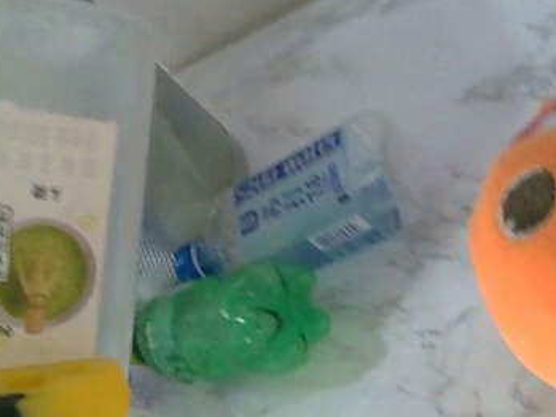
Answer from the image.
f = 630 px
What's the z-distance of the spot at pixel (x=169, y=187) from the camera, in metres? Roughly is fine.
Close to 0.41 metres.

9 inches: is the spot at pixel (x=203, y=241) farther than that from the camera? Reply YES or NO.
YES

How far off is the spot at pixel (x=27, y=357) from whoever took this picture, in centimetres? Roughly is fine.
It's about 16 centimetres away.

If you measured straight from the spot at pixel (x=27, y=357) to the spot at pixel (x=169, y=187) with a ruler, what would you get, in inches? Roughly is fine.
Approximately 10 inches.

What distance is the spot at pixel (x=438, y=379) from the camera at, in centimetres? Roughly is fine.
Maybe 29 centimetres.

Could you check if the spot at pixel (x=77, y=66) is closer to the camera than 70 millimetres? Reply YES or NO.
NO

